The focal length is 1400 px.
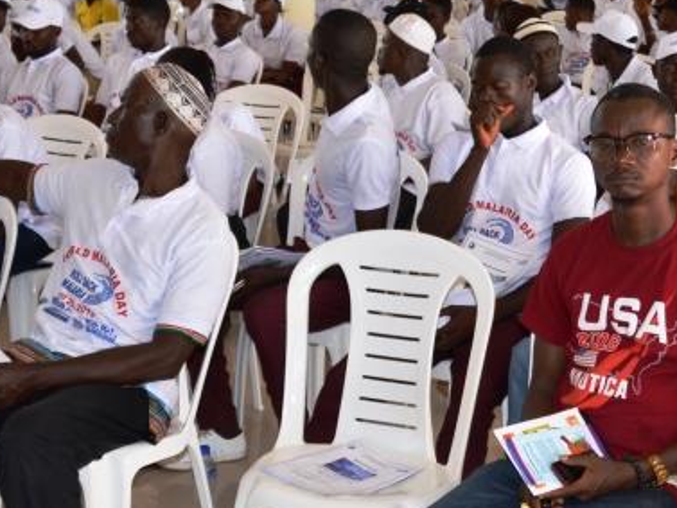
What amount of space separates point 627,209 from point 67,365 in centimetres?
130

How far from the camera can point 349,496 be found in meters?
3.00

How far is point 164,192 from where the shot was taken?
10.9 feet

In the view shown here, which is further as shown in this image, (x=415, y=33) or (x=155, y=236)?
(x=415, y=33)

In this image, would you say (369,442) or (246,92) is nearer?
(369,442)

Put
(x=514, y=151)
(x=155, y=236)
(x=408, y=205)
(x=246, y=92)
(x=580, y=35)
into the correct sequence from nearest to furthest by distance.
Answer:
1. (x=155, y=236)
2. (x=514, y=151)
3. (x=408, y=205)
4. (x=246, y=92)
5. (x=580, y=35)

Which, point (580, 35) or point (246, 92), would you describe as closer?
point (246, 92)

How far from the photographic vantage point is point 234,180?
15.6 ft

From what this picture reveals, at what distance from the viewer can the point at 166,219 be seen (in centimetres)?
329

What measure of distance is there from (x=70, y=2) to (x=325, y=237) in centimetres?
692

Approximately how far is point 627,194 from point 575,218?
1.00m

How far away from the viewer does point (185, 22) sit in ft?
32.4

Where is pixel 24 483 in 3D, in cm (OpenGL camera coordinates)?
(-67, -48, -304)

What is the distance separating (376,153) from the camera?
13.7 ft

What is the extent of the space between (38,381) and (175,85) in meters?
0.75

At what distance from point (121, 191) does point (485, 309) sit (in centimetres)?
94

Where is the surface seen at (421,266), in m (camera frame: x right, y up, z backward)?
(0.20, -0.03, -3.37)

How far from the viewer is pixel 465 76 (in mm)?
7690

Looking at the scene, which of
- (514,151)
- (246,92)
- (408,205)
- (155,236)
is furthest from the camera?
(246,92)

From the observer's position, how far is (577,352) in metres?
2.87

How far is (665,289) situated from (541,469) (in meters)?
0.43

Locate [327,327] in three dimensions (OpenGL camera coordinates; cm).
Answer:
(-3, -21, -407)

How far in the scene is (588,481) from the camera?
8.68 feet
